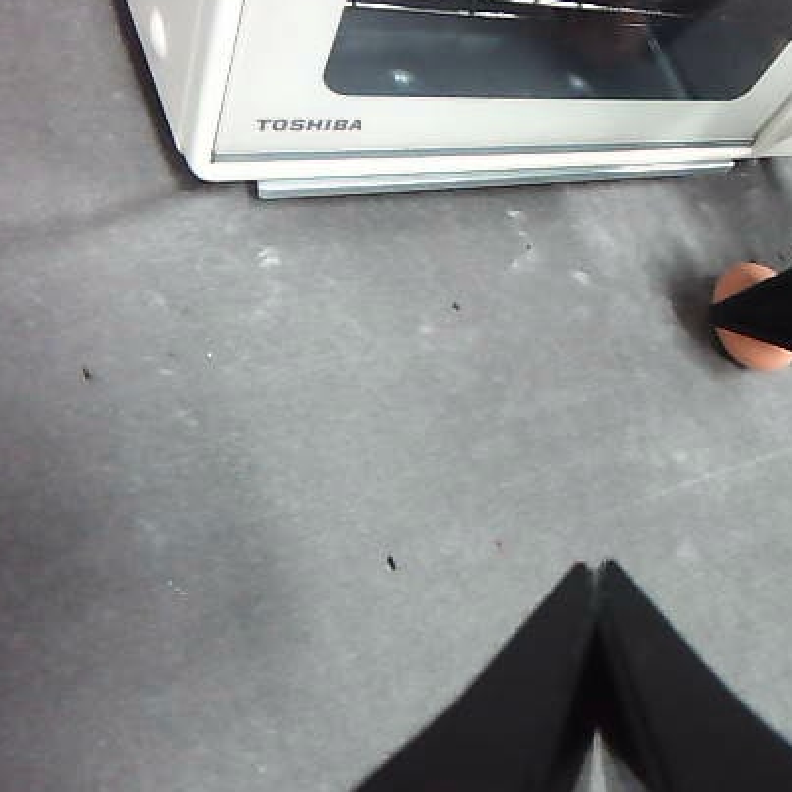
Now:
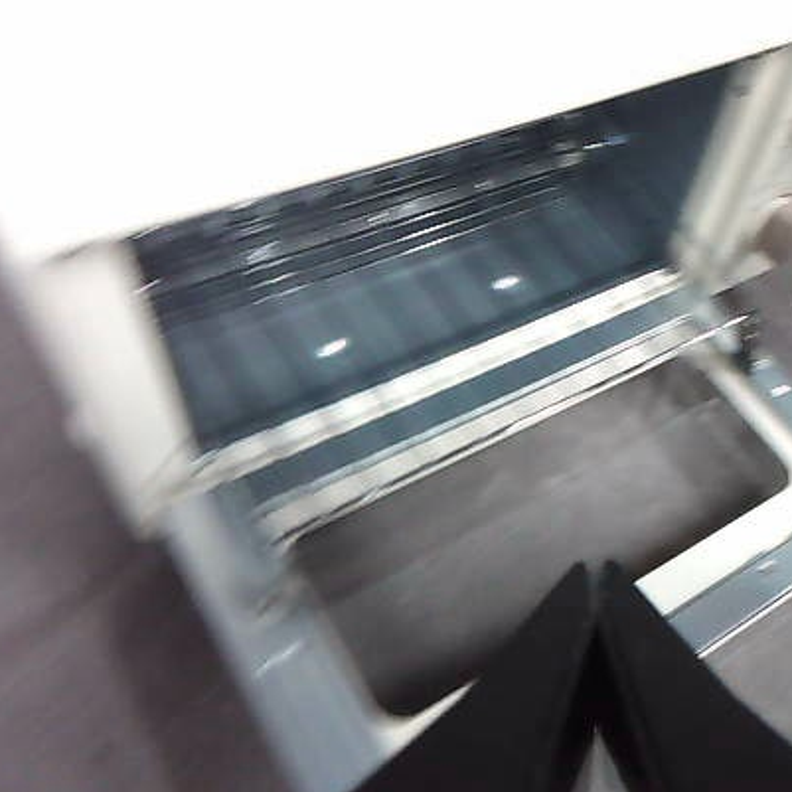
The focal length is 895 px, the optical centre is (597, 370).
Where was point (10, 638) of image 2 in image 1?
[14, 230]
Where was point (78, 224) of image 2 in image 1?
out of view
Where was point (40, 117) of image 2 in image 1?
out of view
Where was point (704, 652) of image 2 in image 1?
[701, 455]
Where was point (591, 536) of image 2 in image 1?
[608, 332]
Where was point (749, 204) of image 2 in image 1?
out of view
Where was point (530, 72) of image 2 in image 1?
out of view
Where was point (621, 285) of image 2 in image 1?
[695, 104]
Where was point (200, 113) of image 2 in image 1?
out of view
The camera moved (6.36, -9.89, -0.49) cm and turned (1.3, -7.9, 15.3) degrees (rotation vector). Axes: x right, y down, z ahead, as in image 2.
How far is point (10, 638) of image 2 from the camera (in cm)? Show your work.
Same point in image 1: (14, 230)
Lens distortion: small
Corrected for the turn = (14, 230) rotated by (-1.3, 7.9, -15.3) degrees = (164, 391)
Parallax in y = 391 - 638 = -247 px
Pixels from centre = 391 - 370 = 21 px
Depth = (focal length * move down - pixels from centre * move ahead) / parallax = (895 * (-9.89) - 21 * (-0.49)) / (-247) = (-8851.55 - (-10.29)) / (-247) = -8841.26 / (-247) = 35.8 cm
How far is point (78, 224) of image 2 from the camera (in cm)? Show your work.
Same point in image 1: out of view, so can't triangulate
Estimated depth ≈ 23.1 cm
